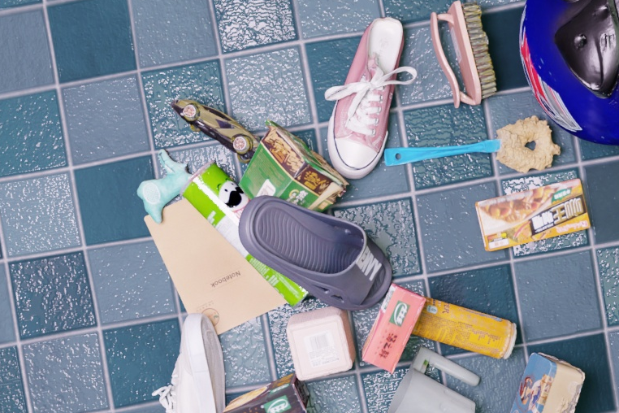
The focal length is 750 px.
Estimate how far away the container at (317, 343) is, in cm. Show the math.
Edges: (312, 310), (328, 376)
True size across the view ~ 9.7 cm
Apparent size = sqrt((328 - 312)**2 + (376 - 310)**2) = 68 px
Depth = focal length * true size / apparent size = 750 * 9.7 / 68 = 107.0 cm
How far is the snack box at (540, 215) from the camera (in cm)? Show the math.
Edges: (480, 227), (585, 202)
True size across the view ~ 15.9 cm
Apparent size = sqrt((585 - 480)**2 + (227 - 202)**2) = 108 px
Depth = focal length * true size / apparent size = 750 * 15.9 / 108 = 110.4 cm
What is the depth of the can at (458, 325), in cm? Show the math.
Edges: (419, 315), (515, 343)
True size across the view ~ 14.4 cm
Apparent size = sqrt((515 - 419)**2 + (343 - 315)**2) = 100 px
Depth = focal length * true size / apparent size = 750 * 14.4 / 100 = 108.0 cm
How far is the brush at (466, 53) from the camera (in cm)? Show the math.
Edges: (454, 1), (478, 105)
True size across the view ~ 15.3 cm
Apparent size = sqrt((478 - 454)**2 + (105 - 1)**2) = 107 px
Depth = focal length * true size / apparent size = 750 * 15.3 / 107 = 107.2 cm
